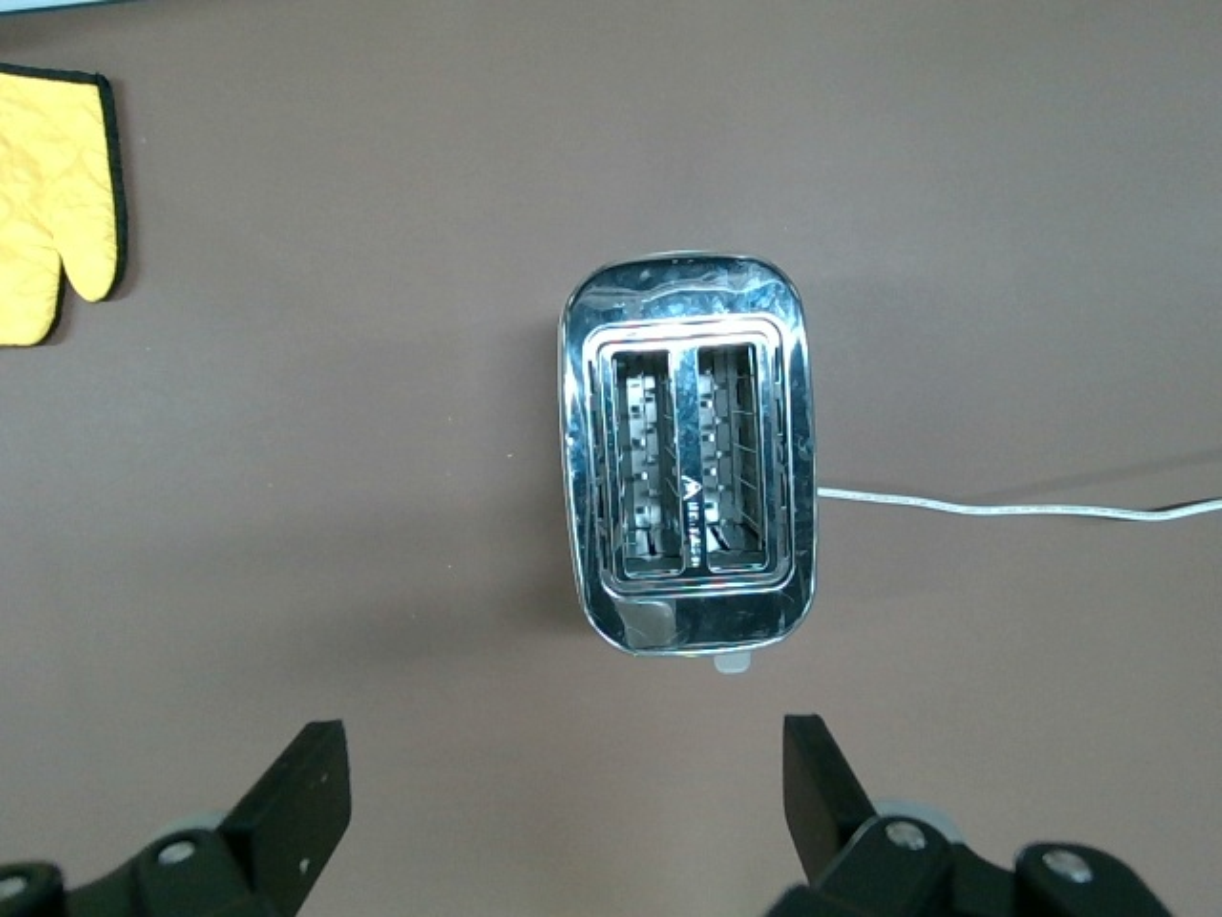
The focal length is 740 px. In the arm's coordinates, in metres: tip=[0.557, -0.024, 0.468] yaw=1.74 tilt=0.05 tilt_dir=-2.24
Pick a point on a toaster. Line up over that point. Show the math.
Toaster: pixel (688, 478)
Where the gripper would land: (611, 522)
Gap right in the image ≈ 0.048 m
Gap up in the image ≈ 0.026 m
Image right, in the arm's axes = (cos(yaw), sin(yaw)) = (cos(1.74), sin(1.74)) = (-0.168, 0.986)
Image up, in the arm's axes = (-sin(yaw), cos(yaw)) = (-0.986, -0.168)
Move = gap right * image right + gap up * image up = 0.048 * (-0.168, 0.986) + 0.026 * (-0.986, -0.168) = (-0.034, 0.043) m
Goal = tip + move = (0.557, -0.024) + (-0.034, 0.043) = (0.523, 0.019) m
Distance to move = sqrt((-0.034)^2 + 0.043^2) = 0.055 m
Lined up to begin with (within 0.02 m)? 0.055 >= 0.02, so no
